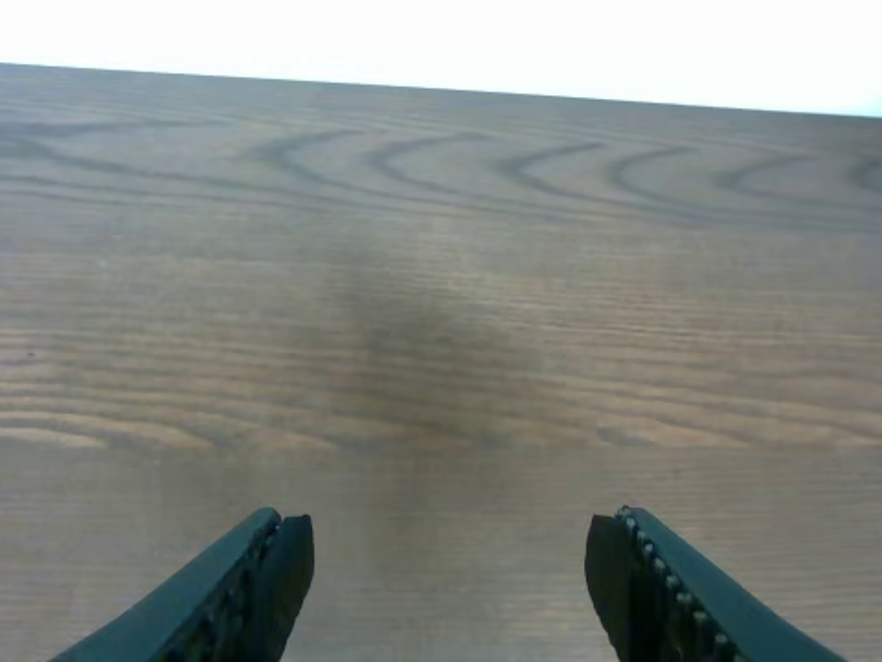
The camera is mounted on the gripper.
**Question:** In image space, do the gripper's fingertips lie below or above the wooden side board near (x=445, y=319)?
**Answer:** below

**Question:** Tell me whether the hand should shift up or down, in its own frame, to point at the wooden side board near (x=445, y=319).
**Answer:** down

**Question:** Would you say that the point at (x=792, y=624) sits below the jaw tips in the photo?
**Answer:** yes

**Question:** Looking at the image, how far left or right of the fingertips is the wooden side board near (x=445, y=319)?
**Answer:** 0.5 cm left

